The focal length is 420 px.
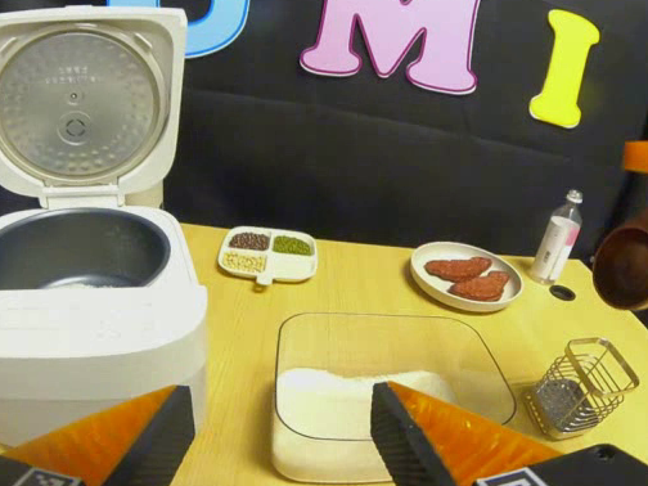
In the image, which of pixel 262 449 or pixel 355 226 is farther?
pixel 355 226

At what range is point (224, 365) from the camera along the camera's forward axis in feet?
1.458

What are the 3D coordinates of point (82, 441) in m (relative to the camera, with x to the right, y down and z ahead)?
(-0.070, 0.071, 0.096)

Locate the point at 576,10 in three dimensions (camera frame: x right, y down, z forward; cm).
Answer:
(57.9, -54.5, 63.6)

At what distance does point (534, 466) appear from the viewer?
0.080 meters

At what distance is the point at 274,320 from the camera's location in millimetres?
533

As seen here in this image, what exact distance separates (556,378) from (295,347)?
1.121 feet

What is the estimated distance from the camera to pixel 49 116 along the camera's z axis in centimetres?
35.4

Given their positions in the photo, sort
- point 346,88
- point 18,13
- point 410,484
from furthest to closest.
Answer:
1. point 346,88
2. point 18,13
3. point 410,484

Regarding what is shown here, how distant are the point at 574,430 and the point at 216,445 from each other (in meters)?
0.387

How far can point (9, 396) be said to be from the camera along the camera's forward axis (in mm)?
197

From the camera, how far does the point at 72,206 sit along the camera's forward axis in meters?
0.423

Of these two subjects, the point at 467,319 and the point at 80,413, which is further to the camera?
the point at 467,319

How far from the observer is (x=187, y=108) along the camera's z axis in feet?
2.289

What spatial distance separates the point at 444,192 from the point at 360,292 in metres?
0.348

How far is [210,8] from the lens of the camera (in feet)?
2.006

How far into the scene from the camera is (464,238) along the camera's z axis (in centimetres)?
88.6

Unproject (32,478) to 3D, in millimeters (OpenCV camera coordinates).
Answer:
(-65, 67, 63)

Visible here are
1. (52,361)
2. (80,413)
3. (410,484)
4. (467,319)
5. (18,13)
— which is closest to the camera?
(410,484)

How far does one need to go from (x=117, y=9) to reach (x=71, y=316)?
0.333 metres

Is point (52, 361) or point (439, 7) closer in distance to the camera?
point (52, 361)

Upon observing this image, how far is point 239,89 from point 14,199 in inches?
22.60

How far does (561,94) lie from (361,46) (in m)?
0.462
